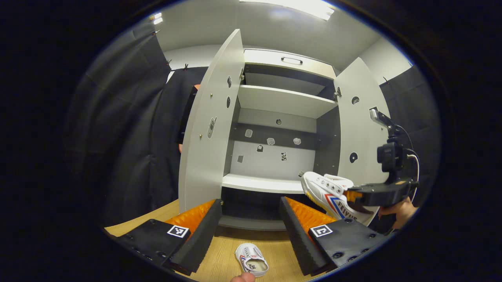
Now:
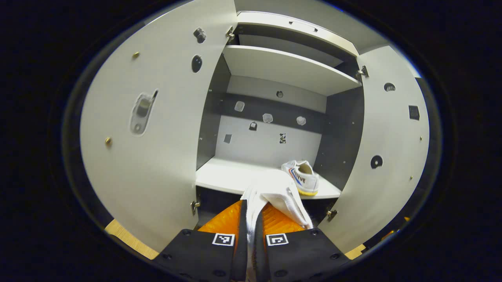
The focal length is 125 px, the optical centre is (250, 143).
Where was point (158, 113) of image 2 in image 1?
[215, 129]
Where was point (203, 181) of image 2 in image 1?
[228, 183]
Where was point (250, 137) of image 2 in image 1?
[257, 157]
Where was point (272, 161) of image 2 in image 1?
[277, 175]
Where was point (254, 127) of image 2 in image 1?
[260, 149]
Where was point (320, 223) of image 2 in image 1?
hidden
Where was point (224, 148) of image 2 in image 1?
[237, 167]
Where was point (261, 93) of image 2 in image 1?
[264, 122]
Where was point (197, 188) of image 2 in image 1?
[222, 188]
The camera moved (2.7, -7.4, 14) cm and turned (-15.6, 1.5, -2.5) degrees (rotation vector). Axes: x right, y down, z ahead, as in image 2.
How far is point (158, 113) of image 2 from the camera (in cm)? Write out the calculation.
Match in image 1: (215, 129)
Lens distortion: too large to triangulate
Depth by eye ≈ 11.8 cm
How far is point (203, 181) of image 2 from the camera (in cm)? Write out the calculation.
Match in image 1: (228, 183)
Lens distortion: too large to triangulate
Depth by eye ≈ 29.8 cm
